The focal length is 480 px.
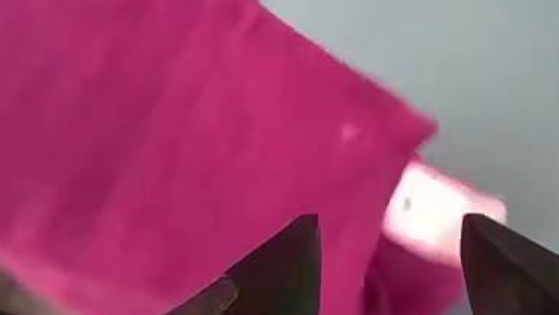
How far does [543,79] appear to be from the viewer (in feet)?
1.098

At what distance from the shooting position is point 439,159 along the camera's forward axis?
36.2 centimetres

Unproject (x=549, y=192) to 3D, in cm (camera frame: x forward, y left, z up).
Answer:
(28.5, -17.1, -2.2)

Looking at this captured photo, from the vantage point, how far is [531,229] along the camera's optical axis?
27.9 cm

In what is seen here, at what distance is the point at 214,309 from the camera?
6.6 cm

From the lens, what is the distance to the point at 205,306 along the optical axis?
67mm

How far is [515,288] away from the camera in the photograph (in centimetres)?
7.4

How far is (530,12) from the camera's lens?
37.9 cm

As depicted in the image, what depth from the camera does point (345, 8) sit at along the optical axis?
0.574 meters

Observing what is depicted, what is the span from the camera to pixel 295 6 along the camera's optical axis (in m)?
0.634
